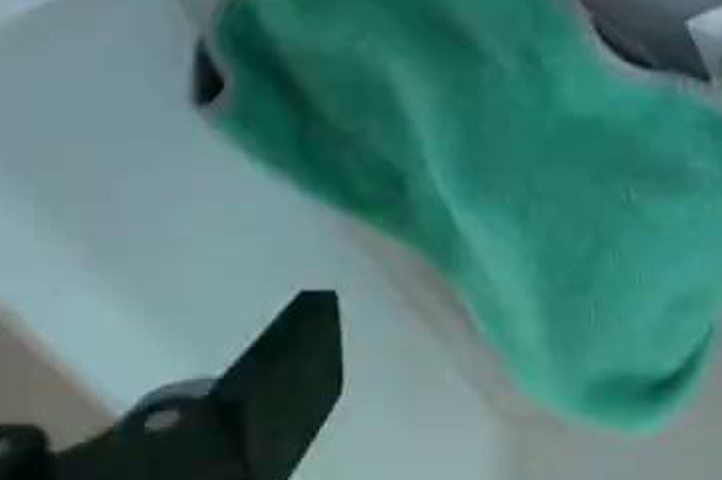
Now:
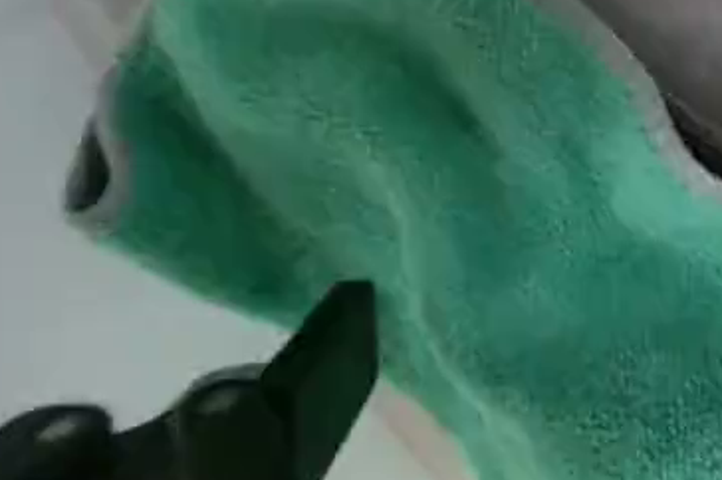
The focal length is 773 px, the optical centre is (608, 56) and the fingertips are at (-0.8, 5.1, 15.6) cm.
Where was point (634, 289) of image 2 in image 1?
[576, 143]
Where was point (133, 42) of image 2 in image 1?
out of view
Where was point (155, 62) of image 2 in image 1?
[241, 6]
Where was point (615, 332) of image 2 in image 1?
[565, 174]
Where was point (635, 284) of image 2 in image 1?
[576, 139]
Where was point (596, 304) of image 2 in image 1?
[551, 157]
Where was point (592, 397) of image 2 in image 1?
[550, 219]
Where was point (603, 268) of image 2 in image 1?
[556, 132]
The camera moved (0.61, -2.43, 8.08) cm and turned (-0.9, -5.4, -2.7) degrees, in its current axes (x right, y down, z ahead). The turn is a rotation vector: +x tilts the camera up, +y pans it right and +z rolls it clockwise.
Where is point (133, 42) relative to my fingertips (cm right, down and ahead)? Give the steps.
In image 1: out of view, so can't triangulate
Depth ≈ 13.9 cm
Right of the camera = (x − centre x) × depth ÷ focal length = (133 − 608) × 13.9 ÷ 773 = -8.5 cm
Down from the camera = (y − centre y) × depth ÷ focal length = (42 − 56) × 13.9 ÷ 773 = -0.3 cm
From the fingertips = (right, down, depth) − fingertips = (-8.5, -0.3, 13.9) − (-0.8, 5.1, 15.6) = (-7.7, -5.4, -1.7) cm
Between the fingers? no
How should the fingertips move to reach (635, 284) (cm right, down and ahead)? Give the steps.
In image 1: (576, 139)
Lens distortion: small
With the camera's turn undone = (576, 139) rotated by (0.9, 5.4, 2.7) degrees = (645, 127)
Parallax in y = 127 − 284 = -157 px
Pixels from centre = 127 − 56 = 71 px
Depth = (focal length × move down − pixels from centre × move ahead) ÷ parallax = (773 × (-2.43) − 71 × 8.08) ÷ (-157) = (-1878.39 − 573.68) ÷ (-157) = -2452.07 ÷ (-157) = 15.6 cm
Right of the camera = (x − centre x) × depth ÷ focal length = (635 − 608) × 15.6 ÷ 773 = 0.5 cm
Down from the camera = (y − centre y) × depth ÷ focal length = (284 − 56) × 15.6 ÷ 773 = 4.6 cm
From the fingertips = (right, down, depth) − fingertips = (0.5, 4.6, 15.6) − (-0.8, 5.1, 15.6) = (1.3, -0.5, 0.0) cm
Between the fingers? yes
